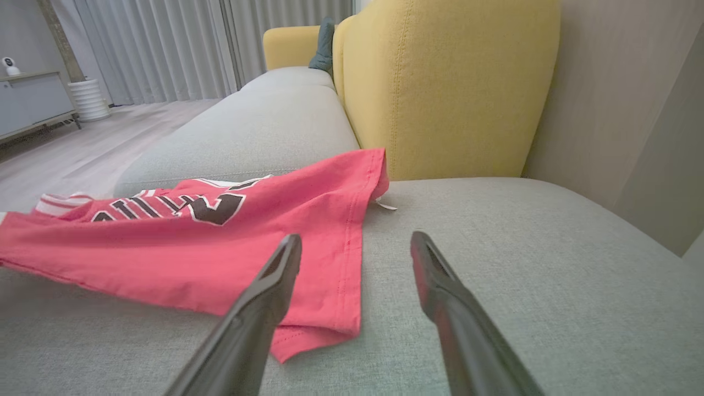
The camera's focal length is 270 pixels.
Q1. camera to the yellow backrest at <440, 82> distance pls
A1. Roughly 0.443 m from the viewpoint.

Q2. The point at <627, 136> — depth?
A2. Maybe 0.379 m.

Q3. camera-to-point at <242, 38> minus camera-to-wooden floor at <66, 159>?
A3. That's about 1.359 m.

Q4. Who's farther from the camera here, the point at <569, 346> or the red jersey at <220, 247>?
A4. It would be the red jersey at <220, 247>.

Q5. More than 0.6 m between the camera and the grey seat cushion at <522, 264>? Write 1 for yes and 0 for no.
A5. 0

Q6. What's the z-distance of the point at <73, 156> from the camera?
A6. Close to 1.733 m.

